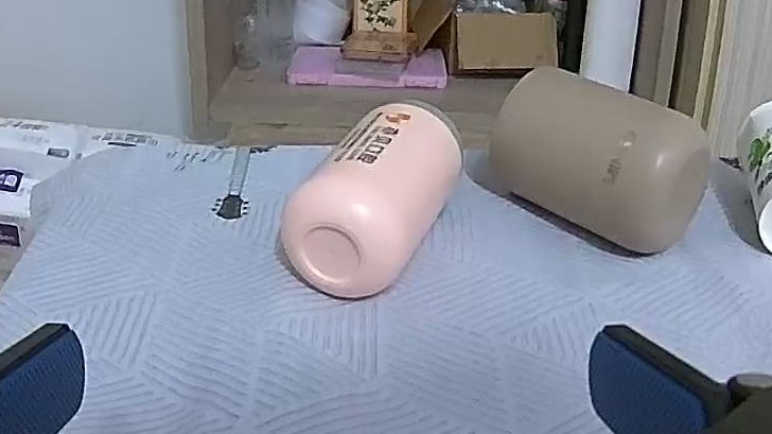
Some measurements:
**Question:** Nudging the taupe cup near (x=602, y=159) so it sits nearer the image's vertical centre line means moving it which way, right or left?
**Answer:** left

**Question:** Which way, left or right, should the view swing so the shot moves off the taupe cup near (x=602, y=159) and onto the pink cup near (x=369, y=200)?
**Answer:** left

